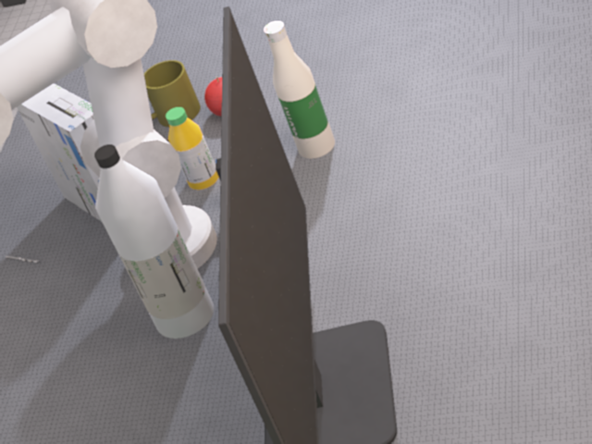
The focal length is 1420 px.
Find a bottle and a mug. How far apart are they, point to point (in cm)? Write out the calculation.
Bottle: at (151, 246), depth ≈ 188.9 cm
Mug: at (170, 91), depth ≈ 233.7 cm
Offset across the image ≈ 24.8 cm
Depth offset = 233.7 − 188.9 = 44.8 cm
Straight-line distance = √(offset across the image² + depth offset²) = √(24.8² + 44.8²) = 51.2 cm
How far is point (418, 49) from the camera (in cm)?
234.7
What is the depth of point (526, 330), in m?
1.824
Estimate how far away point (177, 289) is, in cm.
194.6
